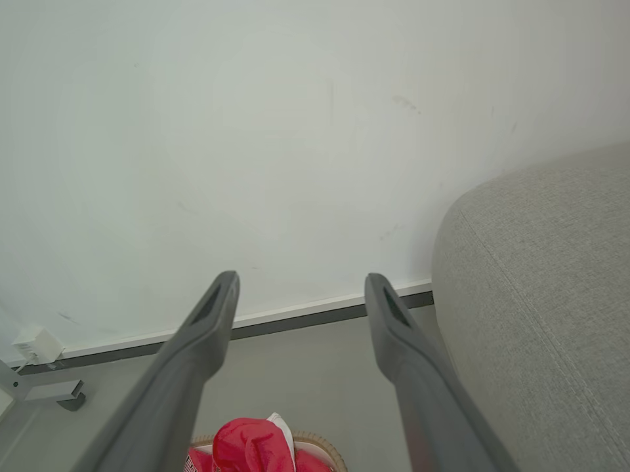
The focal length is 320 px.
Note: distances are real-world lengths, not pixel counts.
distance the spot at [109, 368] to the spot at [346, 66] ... 37 in.
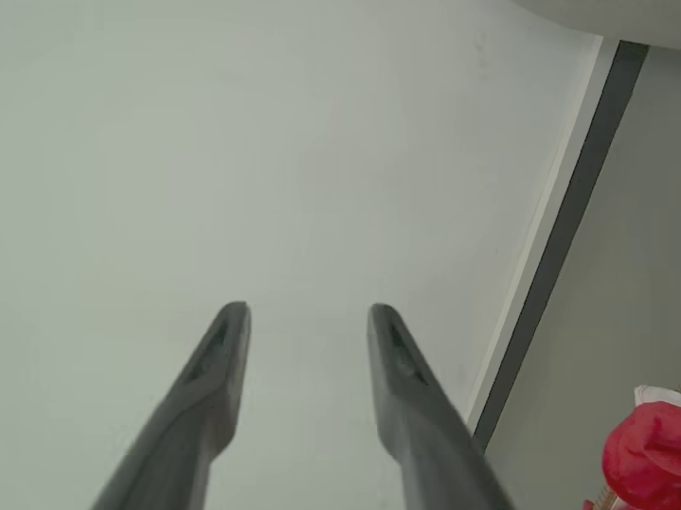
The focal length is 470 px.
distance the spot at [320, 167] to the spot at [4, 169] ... 14 in.
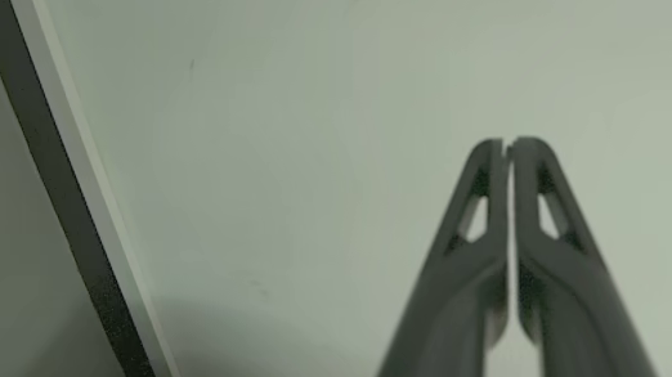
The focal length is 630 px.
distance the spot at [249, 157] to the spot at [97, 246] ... 9 in.
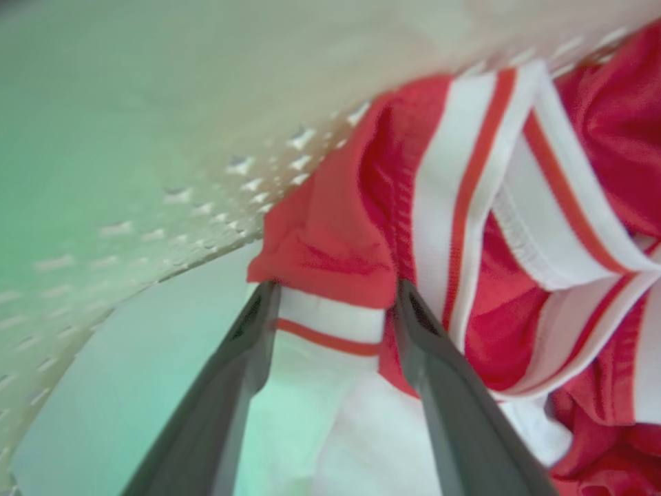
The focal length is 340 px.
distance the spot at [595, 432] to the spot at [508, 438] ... 3 in.
